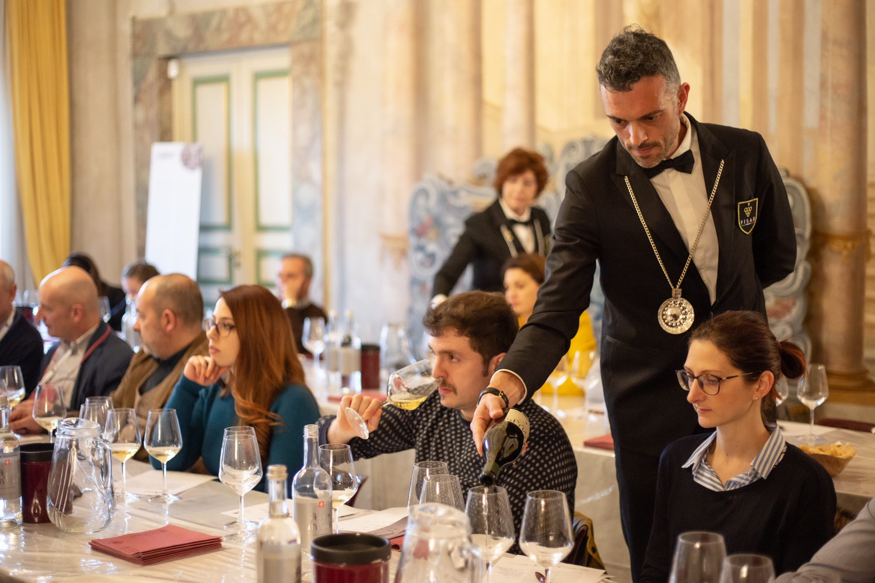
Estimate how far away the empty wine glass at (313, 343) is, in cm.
419.9
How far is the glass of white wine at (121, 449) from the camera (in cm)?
223.4
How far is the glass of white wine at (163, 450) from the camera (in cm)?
217.0
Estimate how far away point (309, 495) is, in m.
1.681
